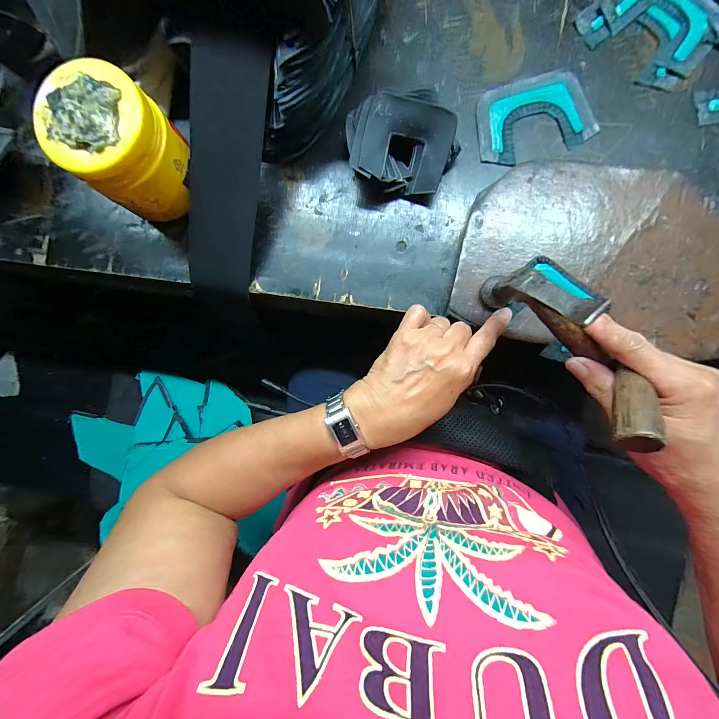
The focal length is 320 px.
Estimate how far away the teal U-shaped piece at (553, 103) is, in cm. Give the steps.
Opposite edges: (477, 135), (587, 101)
Physical span ≈ 11.6 cm
Span in pixels = √((587 − 477)² + (135 − 101)²) = 115 px
Depth = focal length × physical span ÷ span in pixels = 320 × 11.6 ÷ 115 = 32.3 cm
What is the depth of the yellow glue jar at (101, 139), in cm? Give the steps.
Opposite edges: (33, 101), (190, 201)
Physical span ≈ 17.5 cm
Span in pixels = √((190 − 33)² + (201 − 101)²) = 186 px
Depth = focal length × physical span ÷ span in pixels = 320 × 17.5 ÷ 186 = 30.1 cm
